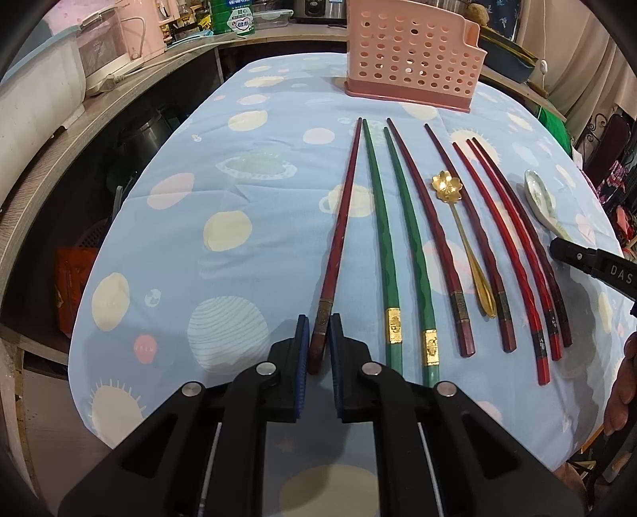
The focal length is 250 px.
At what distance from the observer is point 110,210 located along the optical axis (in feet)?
1.26

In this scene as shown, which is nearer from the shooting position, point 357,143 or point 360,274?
point 360,274

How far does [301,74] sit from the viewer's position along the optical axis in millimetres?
315

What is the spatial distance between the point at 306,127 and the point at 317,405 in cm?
23.5

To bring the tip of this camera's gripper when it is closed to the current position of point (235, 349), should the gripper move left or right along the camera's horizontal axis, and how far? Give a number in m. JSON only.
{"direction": "left", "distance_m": 0.045}

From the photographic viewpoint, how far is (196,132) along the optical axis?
9.05 inches

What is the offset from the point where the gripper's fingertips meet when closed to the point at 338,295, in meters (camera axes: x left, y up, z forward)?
(-0.011, 0.014, 0.005)

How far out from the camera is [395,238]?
0.15m

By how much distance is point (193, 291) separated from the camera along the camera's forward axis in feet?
0.45

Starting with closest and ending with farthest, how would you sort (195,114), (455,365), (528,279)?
(455,365), (528,279), (195,114)

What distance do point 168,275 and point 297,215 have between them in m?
0.10

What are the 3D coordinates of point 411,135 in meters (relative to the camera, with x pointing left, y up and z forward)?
(-0.095, 0.125, 0.215)

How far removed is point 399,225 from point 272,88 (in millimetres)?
283

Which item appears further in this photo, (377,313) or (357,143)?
(357,143)

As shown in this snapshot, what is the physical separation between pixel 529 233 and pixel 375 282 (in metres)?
0.16

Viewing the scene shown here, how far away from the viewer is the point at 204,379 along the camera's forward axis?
111mm

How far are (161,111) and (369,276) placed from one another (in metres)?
0.62

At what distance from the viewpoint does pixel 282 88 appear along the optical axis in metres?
0.28

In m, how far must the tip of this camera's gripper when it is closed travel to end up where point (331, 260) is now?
0.04

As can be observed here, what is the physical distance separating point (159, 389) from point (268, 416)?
9.5 centimetres

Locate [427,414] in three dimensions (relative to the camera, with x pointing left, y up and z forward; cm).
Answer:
(-3.3, -4.8, 5.8)

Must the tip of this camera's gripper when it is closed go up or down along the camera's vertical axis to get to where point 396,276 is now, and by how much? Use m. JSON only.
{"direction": "up", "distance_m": 0.024}

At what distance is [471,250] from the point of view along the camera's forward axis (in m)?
0.15

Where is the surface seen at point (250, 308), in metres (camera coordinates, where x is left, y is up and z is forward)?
(0.039, -0.028, 0.132)

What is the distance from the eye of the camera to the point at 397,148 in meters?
0.20

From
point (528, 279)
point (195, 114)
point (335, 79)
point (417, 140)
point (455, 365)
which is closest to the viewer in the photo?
point (455, 365)

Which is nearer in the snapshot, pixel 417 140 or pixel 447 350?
pixel 447 350
